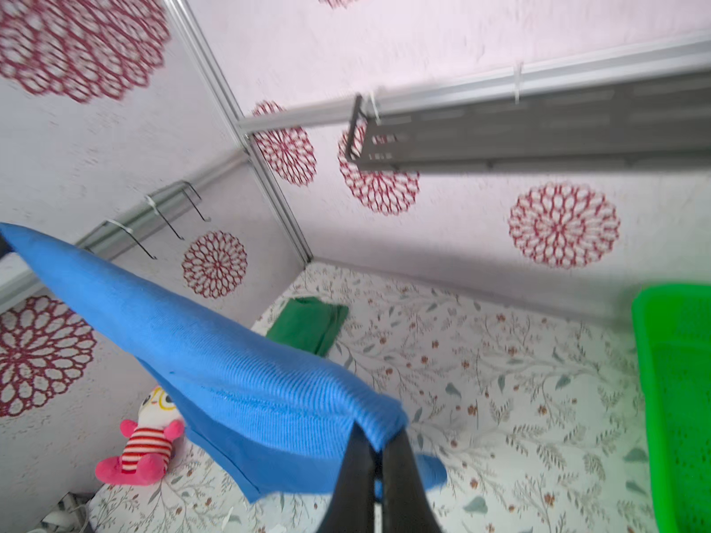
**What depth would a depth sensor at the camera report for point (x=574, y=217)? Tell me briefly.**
Along the camera's viewing axis, point (x=574, y=217) is 47.2 centimeters out.

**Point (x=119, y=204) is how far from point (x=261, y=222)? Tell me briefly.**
A string stretched from point (x=261, y=222) to point (x=119, y=204) would measure 32.8 centimeters.

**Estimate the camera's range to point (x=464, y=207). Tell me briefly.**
Point (x=464, y=207) has a depth from the camera of 58.0 centimeters.

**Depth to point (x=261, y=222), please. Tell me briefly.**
Point (x=261, y=222) has a depth from the camera of 90.7 centimeters.

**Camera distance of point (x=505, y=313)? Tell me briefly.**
From where the picture was taken, point (x=505, y=313) is about 60.3 centimeters away.

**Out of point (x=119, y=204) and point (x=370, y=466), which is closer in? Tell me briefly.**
The nearer to the camera, of point (x=119, y=204) and point (x=370, y=466), is point (x=370, y=466).

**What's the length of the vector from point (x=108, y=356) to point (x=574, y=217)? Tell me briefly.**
The actual distance between point (x=108, y=356) and point (x=574, y=217) is close to 95.3 centimeters.

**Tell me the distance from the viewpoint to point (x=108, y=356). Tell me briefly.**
From the viewpoint of this photo, point (x=108, y=356) is 68.4 centimeters away.

